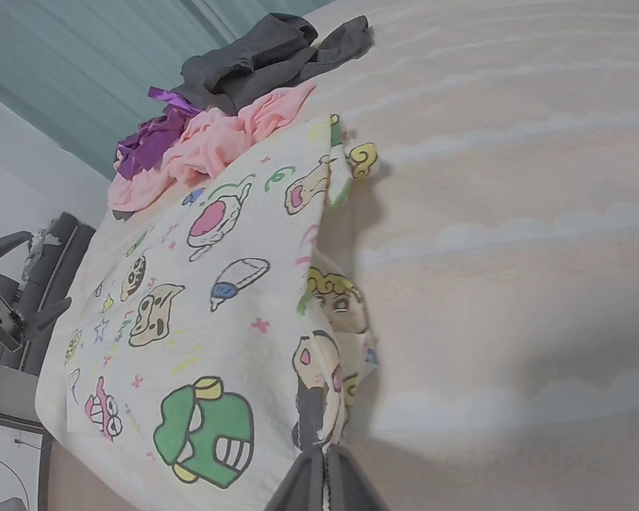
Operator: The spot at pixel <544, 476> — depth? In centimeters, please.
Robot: About 5.2 cm.
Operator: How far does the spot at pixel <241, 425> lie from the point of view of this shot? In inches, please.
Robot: About 3.2 in.
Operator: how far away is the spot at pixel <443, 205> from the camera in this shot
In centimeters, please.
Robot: About 13.3 cm.
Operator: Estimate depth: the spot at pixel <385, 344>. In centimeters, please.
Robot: About 10.8 cm.
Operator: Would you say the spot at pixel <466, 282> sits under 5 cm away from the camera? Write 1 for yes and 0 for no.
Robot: 0
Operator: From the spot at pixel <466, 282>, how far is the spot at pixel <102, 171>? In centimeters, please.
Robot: About 268.4 cm.
